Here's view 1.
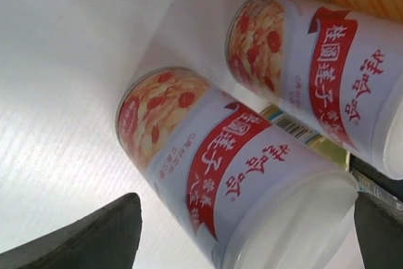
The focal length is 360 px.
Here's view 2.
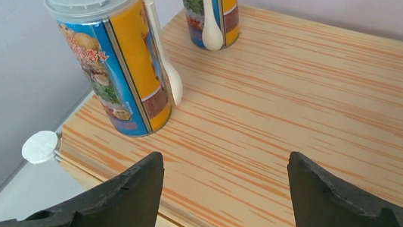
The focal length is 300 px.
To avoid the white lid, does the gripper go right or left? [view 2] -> right
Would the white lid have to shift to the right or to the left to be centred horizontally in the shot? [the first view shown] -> left
